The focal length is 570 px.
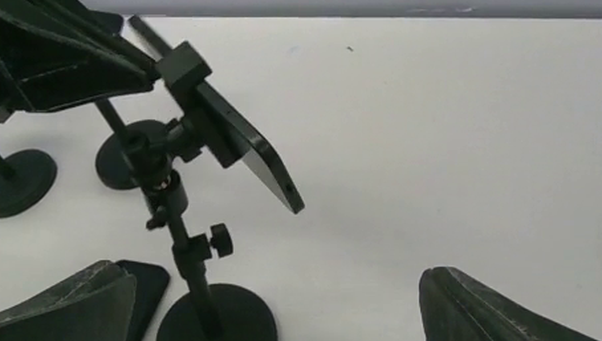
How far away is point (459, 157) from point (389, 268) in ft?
0.503

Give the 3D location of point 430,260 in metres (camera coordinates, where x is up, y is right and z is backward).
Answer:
(-0.086, 0.122, -0.545)

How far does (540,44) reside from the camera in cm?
70.2

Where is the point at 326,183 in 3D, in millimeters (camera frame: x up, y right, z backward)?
(-15, 28, -638)

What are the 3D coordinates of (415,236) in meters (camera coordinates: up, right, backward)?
(-0.066, 0.113, -0.567)

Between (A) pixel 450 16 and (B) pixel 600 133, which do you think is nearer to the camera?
(B) pixel 600 133

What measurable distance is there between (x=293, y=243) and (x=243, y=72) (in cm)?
31.4

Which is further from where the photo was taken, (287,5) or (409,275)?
(287,5)

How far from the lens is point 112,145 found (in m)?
0.750

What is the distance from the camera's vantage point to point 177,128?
32.8cm

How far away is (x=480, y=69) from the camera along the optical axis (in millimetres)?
698

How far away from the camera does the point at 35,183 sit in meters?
0.743

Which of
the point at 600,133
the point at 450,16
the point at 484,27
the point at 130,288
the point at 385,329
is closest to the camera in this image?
the point at 130,288

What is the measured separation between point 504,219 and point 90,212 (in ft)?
1.575

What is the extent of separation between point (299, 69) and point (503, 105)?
0.896ft

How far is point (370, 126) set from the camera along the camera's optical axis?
681 mm

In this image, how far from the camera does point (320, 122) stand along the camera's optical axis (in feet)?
2.314

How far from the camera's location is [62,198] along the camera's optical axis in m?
0.732

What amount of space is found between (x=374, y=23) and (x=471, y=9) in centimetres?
13.0

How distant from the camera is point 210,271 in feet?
1.963

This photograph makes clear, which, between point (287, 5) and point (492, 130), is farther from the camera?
point (287, 5)

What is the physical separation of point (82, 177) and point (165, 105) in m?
0.151

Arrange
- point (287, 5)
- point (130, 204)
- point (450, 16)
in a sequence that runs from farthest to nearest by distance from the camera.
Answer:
1. point (287, 5)
2. point (450, 16)
3. point (130, 204)
